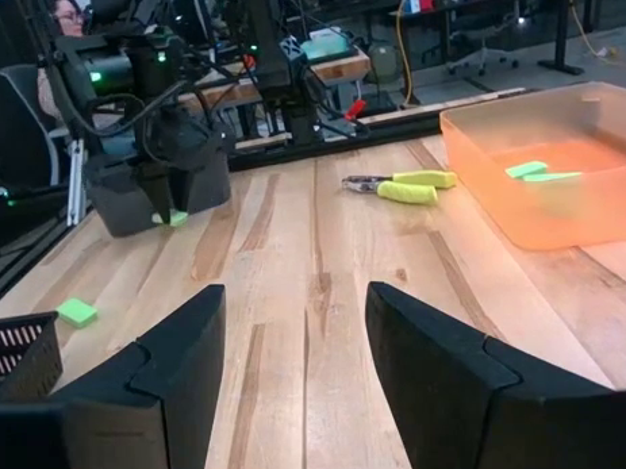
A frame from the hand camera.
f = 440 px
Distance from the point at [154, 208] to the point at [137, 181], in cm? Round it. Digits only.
5
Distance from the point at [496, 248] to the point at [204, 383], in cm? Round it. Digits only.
37
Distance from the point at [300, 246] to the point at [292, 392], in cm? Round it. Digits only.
20
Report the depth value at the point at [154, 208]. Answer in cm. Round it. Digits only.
53
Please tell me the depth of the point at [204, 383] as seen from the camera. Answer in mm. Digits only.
81
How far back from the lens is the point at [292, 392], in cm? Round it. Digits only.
29
